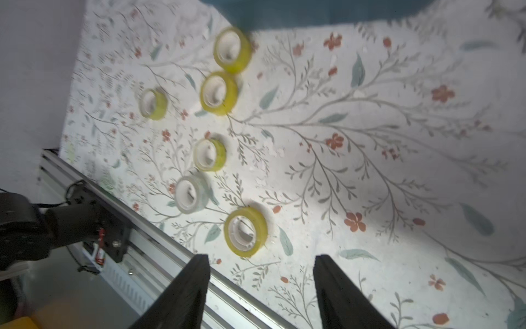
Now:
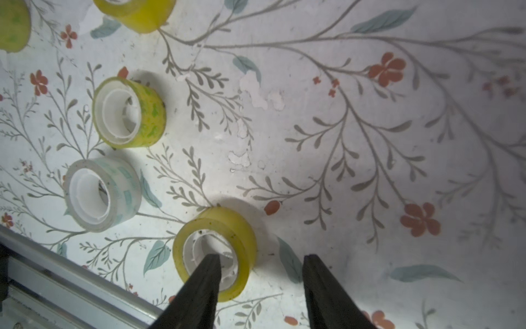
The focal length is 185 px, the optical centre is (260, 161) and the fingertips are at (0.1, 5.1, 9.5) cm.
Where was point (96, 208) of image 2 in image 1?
[187, 201]
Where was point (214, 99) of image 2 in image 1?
[251, 149]
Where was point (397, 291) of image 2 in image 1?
[344, 264]
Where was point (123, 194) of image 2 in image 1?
[201, 195]
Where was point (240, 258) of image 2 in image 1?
[257, 234]
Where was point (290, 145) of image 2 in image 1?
[287, 176]
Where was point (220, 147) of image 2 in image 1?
[252, 174]
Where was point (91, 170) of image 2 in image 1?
[188, 181]
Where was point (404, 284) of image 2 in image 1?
[347, 261]
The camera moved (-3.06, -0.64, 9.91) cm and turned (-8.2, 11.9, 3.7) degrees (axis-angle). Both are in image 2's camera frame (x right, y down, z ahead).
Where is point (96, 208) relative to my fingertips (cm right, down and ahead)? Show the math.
Match in image 1: (187, 201)
Lens distortion: small
With the camera's turn undone = (187, 201) rotated by (8.2, -11.9, -3.7) degrees = (143, 183)
Parallax in x = 143 − 96 = 47 px
Pixels from centre = 143 − 260 = -117 px
Depth = (focal length × move right − pixels from centre × move ahead) / parallax = (185 × (-3.06) − (-117) × 9.91) / 47 = (-566.1 − (-1159.47)) / 47 = 593.37 / 47 = 12.6 cm
Right of the camera ≈ -11.2 cm
Down from the camera ≈ 3.0 cm
Offset = (right, down, depth) − fingertips = (-11.2, 3.0, 12.6) − (0.1, 5.1, 9.5) = (-11.3, -2.1, 3.1) cm
Between the fingers? no
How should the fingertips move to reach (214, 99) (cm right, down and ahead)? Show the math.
Match in image 1: (251, 149)
Lens distortion: small
With the camera's turn undone = (251, 149) rotated by (8.2, -11.9, -3.7) degrees = (209, 123)
Parallax in y = 123 − 99 = 24 px
Pixels from centre = 123 − 161 = -38 px
Depth = (focal length × move down − pixels from centre × move ahead) / parallax = (185 × (-0.64) − (-38) × 9.91) / 24 = (-118.4 − (-376.58)) / 24 = 258.18 / 24 = 10.8 cm
Right of the camera ≈ -2.7 cm
Down from the camera ≈ -3.4 cm
Offset = (right, down, depth) − fingertips = (-2.7, -3.4, 10.8) − (0.1, 5.1, 9.5) = (-2.8, -8.5, 1.3) cm
Between the fingers? no
